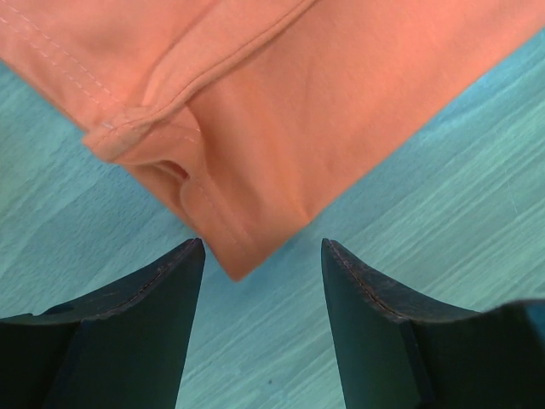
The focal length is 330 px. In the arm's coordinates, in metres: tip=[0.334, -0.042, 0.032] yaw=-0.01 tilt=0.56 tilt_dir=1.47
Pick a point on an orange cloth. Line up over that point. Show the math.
Orange cloth: pixel (247, 110)
Going straight down, the gripper lands at: (261, 242)
Error right in the picture ~ -0.005 m
Error up in the picture ~ 0.058 m
Picture right, in the arm's axes = (cos(yaw), sin(yaw)) = (cos(-0.01), sin(-0.01)) = (1.000, -0.010)
Picture up, in the arm's axes = (-sin(yaw), cos(yaw)) = (0.010, 1.000)
Move = error right * picture right + error up * picture up = -0.005 * (1.000, -0.010) + 0.058 * (0.010, 1.000) = (-0.004, 0.058) m
Target = tip + move = (0.334, -0.042) + (-0.004, 0.058) = (0.330, 0.016) m
Length of the move = sqrt((-0.004)**2 + 0.058**2) = 0.058 m
Lined up before the move (within 0.02 m)? 0.058 >= 0.02, so no
